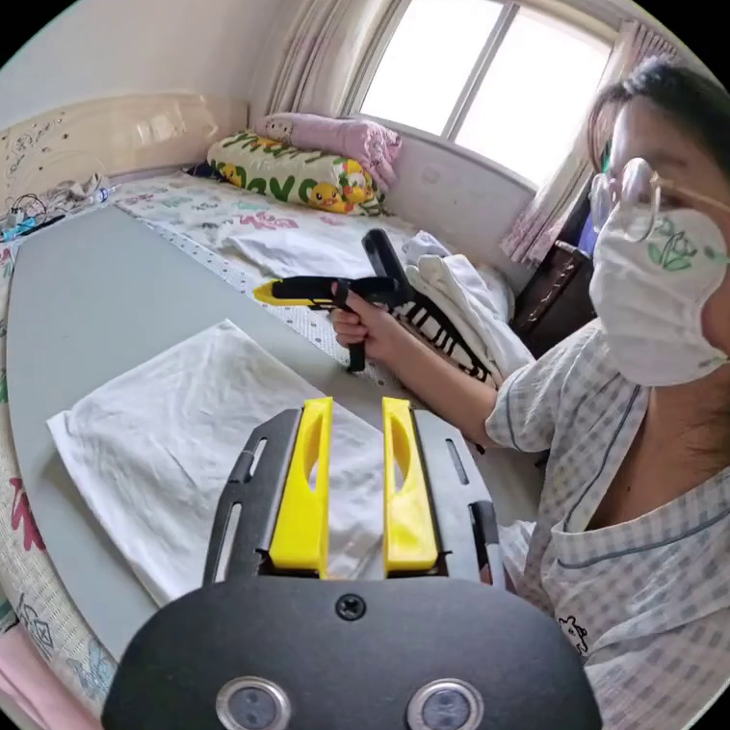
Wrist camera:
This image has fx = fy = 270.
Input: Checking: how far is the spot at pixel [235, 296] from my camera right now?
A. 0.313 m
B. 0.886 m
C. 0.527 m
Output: C.
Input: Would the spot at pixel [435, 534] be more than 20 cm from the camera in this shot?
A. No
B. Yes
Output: A.
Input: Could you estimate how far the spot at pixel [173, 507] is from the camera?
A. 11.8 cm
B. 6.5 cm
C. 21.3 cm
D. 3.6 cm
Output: C.
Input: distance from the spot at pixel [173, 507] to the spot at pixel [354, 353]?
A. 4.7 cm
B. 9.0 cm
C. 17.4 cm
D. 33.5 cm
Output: D.
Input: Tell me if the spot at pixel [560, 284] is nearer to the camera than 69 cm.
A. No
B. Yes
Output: A.
